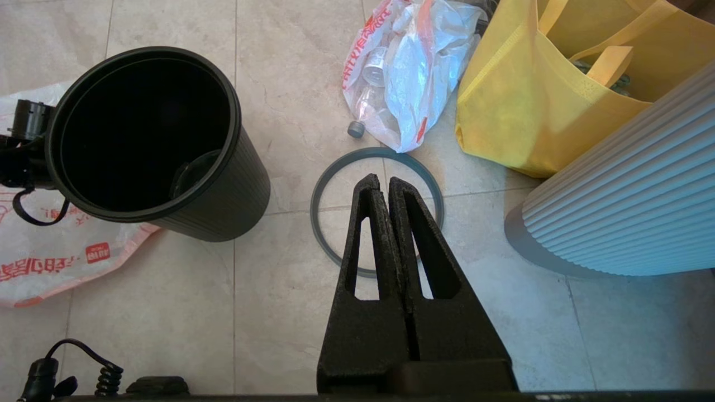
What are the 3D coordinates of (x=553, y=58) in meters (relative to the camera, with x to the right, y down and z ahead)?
(0.228, -0.173, 0.414)

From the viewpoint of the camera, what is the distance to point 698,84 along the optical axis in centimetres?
29.0

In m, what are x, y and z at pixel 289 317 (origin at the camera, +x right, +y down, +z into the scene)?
(-0.130, 0.206, 0.637)

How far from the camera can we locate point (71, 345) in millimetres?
624

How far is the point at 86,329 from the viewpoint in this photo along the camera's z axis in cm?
63.1

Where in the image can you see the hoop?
(319, 189)

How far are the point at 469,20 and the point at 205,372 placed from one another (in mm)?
784

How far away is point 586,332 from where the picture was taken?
2.097 feet

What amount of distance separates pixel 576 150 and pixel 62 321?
3.011 ft

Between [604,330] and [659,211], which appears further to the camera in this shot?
[604,330]

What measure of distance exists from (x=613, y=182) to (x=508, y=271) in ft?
1.021

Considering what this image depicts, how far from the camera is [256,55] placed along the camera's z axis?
2.571 feet

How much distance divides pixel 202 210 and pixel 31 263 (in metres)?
0.381

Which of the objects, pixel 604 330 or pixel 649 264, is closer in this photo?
pixel 649 264

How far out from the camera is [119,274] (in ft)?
2.161

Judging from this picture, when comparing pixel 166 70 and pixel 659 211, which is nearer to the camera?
pixel 659 211

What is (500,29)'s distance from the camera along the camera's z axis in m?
0.540

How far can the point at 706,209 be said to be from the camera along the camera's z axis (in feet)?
1.059
